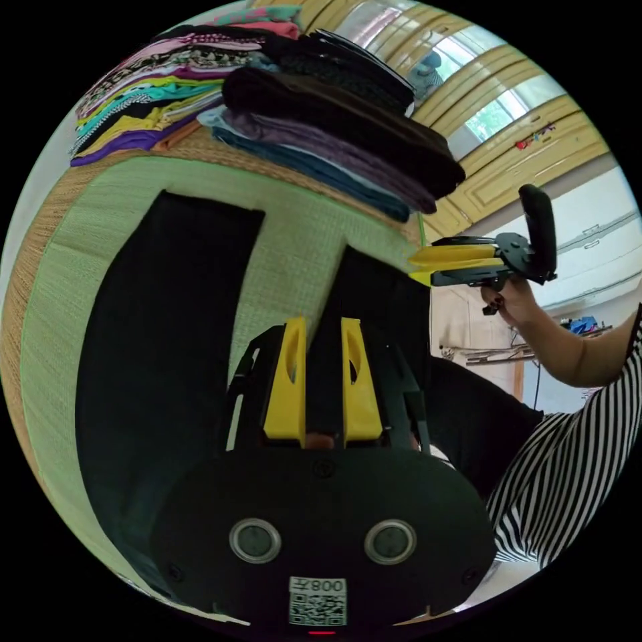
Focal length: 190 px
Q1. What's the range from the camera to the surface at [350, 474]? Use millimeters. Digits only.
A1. 45

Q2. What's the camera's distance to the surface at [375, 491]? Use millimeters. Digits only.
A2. 40

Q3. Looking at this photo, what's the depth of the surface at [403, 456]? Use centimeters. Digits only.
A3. 4.8

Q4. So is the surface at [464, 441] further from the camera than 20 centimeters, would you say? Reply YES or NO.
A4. YES.

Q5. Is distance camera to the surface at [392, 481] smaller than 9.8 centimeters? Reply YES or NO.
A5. YES.

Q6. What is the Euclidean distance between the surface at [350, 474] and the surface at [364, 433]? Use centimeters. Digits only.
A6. 2.0

